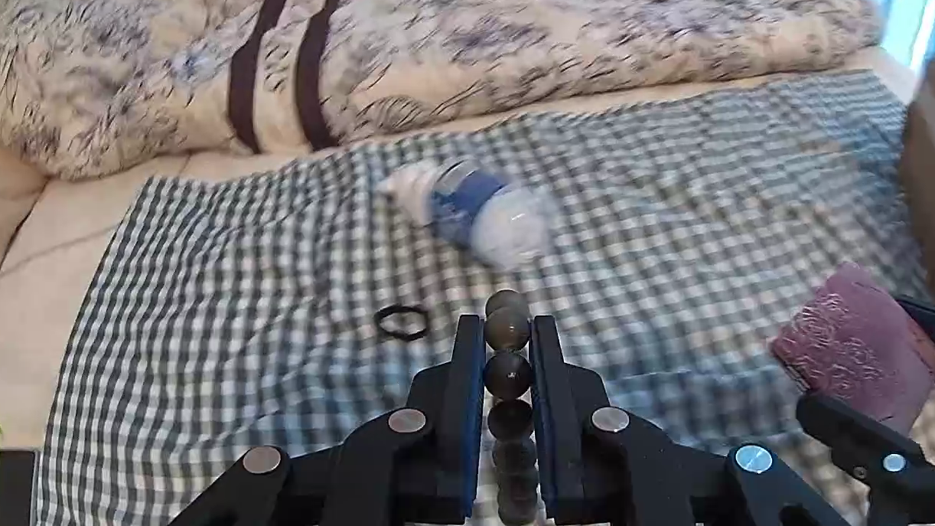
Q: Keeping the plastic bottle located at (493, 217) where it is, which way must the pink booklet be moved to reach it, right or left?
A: left
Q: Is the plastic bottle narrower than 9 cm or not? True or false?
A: true
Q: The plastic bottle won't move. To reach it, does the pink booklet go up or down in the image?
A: up
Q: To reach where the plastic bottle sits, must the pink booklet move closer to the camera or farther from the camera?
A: farther
